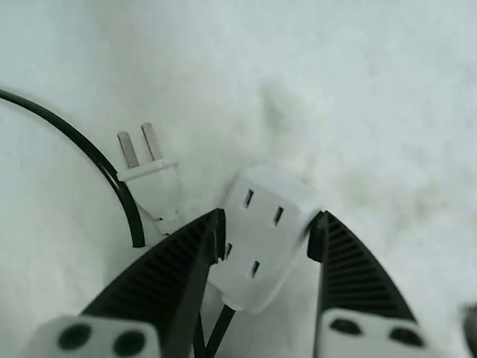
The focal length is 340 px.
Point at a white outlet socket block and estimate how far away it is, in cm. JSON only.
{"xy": [264, 232], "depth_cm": 13.6}
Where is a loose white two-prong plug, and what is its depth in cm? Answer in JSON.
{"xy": [147, 171], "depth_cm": 15.4}
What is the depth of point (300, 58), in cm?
12.6
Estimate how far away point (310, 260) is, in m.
0.142
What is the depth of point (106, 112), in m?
0.161
